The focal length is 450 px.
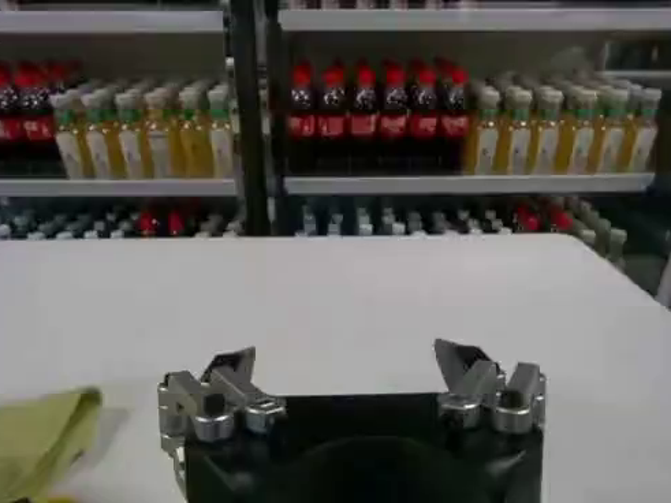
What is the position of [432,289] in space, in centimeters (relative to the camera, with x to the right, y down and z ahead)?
(10.6, 4.1, 49.5)

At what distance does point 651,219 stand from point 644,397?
98.0 cm

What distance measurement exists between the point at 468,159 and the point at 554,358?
0.790 m

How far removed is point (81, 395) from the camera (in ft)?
1.071

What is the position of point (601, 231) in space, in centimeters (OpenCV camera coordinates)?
(70.0, -5.2, 118.1)

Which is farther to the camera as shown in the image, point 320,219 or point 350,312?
point 320,219

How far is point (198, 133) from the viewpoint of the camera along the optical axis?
107.7 centimetres

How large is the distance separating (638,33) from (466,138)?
1.913 feet

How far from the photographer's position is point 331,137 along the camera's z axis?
1076mm

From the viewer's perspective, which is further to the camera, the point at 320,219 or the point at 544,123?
the point at 320,219

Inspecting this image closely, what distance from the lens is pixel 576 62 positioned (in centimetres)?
131.5

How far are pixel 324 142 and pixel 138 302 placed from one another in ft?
2.351

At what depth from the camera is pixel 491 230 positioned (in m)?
1.189

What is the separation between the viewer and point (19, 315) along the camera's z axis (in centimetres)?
44.7

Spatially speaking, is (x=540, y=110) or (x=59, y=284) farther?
(x=540, y=110)

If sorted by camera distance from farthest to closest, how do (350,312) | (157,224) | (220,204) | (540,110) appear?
(220,204) > (157,224) > (540,110) > (350,312)

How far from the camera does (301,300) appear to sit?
0.474 metres

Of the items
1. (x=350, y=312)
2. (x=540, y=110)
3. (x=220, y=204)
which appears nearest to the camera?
(x=350, y=312)

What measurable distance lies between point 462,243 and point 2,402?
0.511 meters

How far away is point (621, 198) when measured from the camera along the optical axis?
121.2 cm

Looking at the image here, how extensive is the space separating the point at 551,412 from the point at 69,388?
14.60 inches

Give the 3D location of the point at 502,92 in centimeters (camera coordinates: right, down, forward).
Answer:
(39.6, -37.7, 107.6)

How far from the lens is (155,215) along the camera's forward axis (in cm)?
121.6
